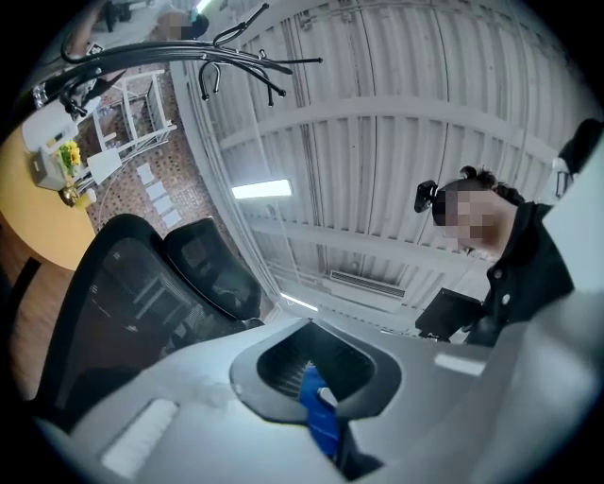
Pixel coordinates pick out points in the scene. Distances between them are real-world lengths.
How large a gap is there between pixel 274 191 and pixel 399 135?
1478mm

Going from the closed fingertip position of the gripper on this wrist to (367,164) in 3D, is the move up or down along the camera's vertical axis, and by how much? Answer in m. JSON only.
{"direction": "up", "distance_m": 0.965}

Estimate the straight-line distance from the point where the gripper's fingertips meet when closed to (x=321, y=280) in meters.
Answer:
2.987

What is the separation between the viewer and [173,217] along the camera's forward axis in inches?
69.73

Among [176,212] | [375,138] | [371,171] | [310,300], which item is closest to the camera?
[375,138]

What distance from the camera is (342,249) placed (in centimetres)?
220.3

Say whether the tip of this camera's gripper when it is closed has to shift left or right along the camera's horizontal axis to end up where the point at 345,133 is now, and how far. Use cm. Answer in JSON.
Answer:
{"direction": "right", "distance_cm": 42.8}

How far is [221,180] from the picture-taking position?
2096 mm

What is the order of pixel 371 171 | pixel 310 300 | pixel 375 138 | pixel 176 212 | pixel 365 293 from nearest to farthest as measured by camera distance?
pixel 375 138 → pixel 371 171 → pixel 176 212 → pixel 365 293 → pixel 310 300

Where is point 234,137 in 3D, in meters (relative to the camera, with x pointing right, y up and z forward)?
(-1.081, 1.652, 1.736)

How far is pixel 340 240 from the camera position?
214.3cm

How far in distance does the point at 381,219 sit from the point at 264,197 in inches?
60.18

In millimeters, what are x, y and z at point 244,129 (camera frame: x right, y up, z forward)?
(-848, 1626, 1588)

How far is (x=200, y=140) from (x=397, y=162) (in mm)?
2927

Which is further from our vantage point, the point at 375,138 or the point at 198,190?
the point at 198,190

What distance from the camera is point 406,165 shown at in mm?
1239

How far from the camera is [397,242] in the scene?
5.848 ft

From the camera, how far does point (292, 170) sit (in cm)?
184.0

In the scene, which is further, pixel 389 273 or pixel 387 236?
pixel 389 273

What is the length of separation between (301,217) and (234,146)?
1.628 metres

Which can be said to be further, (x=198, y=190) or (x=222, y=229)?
(x=222, y=229)

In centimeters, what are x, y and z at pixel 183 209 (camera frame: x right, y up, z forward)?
(-200.9, 60.1, 189.6)

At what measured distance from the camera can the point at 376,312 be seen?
2.793 meters

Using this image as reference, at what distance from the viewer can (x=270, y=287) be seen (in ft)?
12.605

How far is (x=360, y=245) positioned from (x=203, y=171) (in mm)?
2871

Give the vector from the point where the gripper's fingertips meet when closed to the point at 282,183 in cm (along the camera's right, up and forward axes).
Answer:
(-24.7, 70.4, 130.7)

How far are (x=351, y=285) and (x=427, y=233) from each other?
1.514 metres
